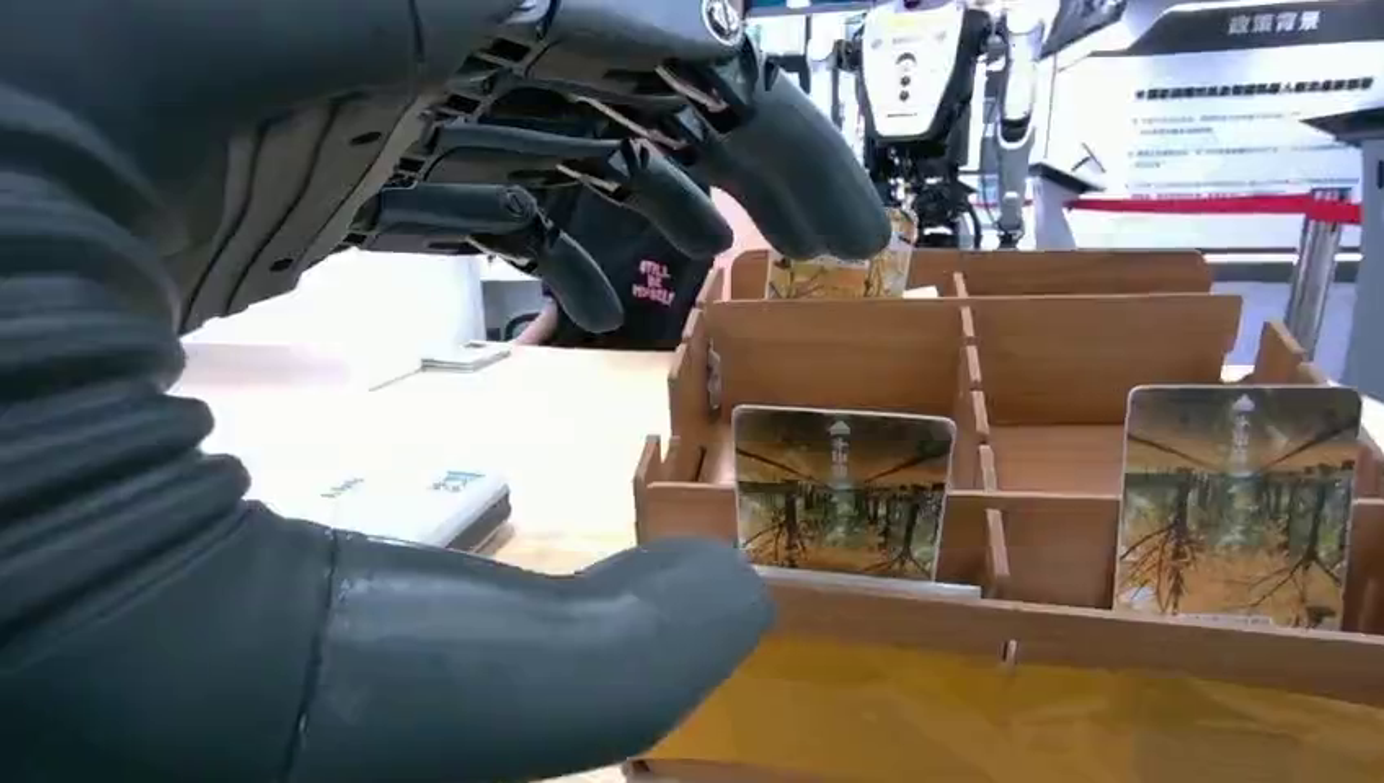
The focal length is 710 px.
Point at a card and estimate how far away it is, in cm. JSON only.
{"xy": [1242, 452], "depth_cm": 18.1}
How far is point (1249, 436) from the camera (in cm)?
18.0
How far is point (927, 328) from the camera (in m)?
0.28
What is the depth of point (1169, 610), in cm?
19.6
